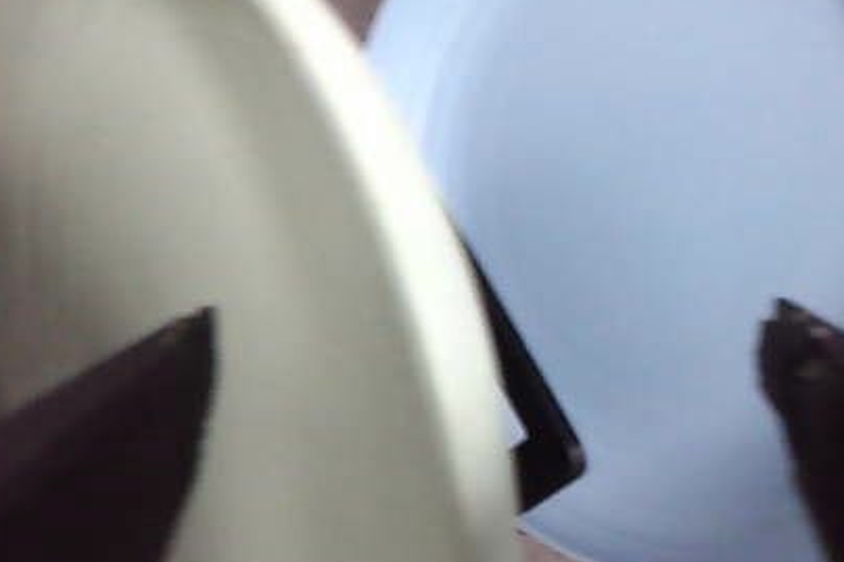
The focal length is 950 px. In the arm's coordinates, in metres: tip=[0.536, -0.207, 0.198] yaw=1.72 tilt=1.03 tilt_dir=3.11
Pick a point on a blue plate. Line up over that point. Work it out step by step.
Blue plate: at (728, 164)
Where the gripper would land: (491, 335)
Error right in the picture ≈ 0.079 m
Error up in the picture ≈ 0.082 m
Picture right, in the arm's axes = (cos(yaw), sin(yaw)) = (cos(1.72), sin(1.72)) = (-0.149, 0.989)
Picture up, in the arm's axes = (-sin(yaw), cos(yaw)) = (-0.989, -0.149)
Move = error right × picture right + error up × picture up = 0.079 × (-0.149, 0.989) + 0.082 × (-0.989, -0.149) = (-0.093, 0.066) m
New position = tip + move = (0.536, -0.207) + (-0.093, 0.066) = (0.443, -0.141) m
Distance to move = √((-0.093)² + 0.066²) = 0.114 m
Already lined up (within 0.02 m)? 0.114 ≥ 0.02, so no
